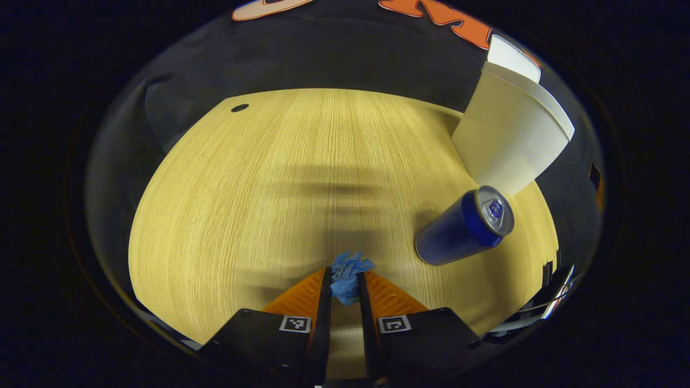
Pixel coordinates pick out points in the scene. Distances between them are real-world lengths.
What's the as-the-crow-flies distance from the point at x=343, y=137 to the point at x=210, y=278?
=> 26.9 cm.
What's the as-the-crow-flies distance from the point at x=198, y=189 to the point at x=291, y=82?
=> 33.1 cm.
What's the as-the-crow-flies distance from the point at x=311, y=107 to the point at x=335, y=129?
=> 9.2 cm.
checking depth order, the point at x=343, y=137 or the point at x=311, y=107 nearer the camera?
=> The point at x=343, y=137.
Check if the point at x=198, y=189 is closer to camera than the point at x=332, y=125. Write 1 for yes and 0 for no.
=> 1
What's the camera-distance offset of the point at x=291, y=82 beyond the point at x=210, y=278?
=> 18.5 cm.
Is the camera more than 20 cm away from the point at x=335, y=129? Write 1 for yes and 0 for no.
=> 1
